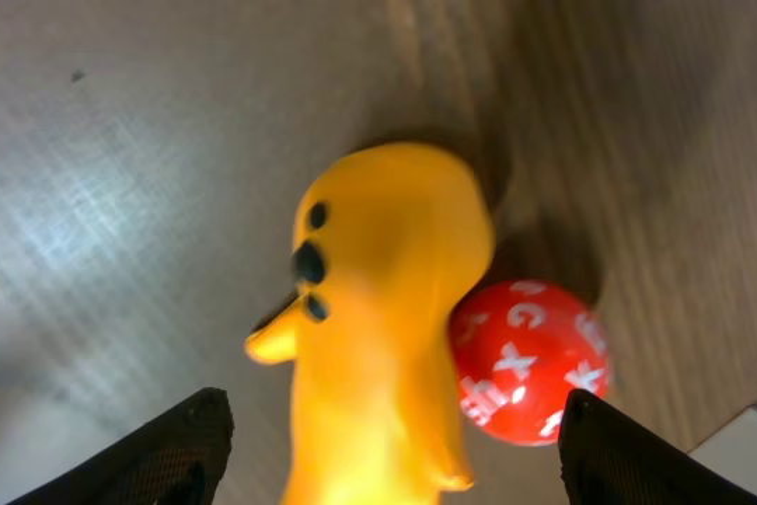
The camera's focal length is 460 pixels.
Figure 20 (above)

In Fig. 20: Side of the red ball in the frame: right.
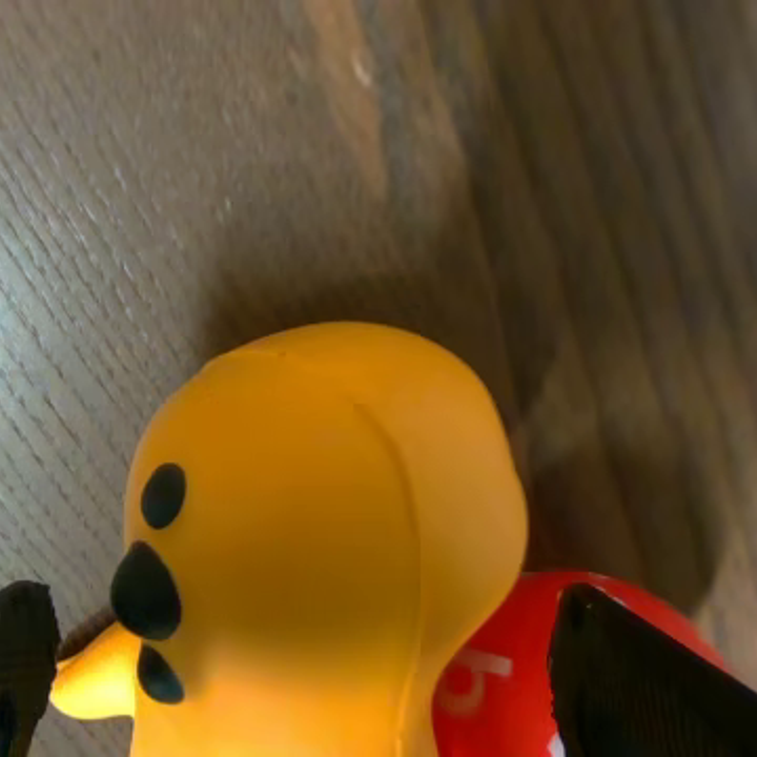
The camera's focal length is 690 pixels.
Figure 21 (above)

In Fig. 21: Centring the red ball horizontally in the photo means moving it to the left.
